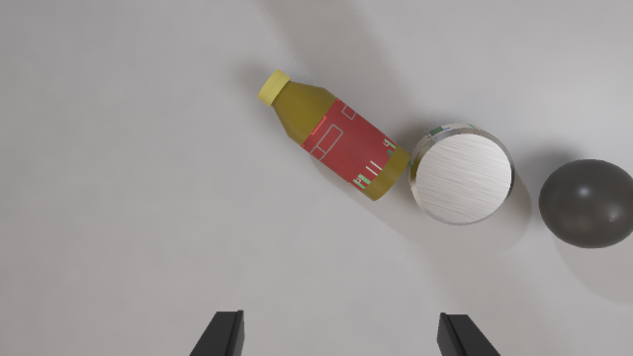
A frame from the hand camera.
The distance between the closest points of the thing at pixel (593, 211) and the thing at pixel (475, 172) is 23 millimeters.
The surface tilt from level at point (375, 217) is 0 deg.
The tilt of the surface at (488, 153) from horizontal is 0 deg.
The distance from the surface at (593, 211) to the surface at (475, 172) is 89 millimeters.
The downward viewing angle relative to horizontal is 73 deg.
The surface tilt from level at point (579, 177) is 63 deg.
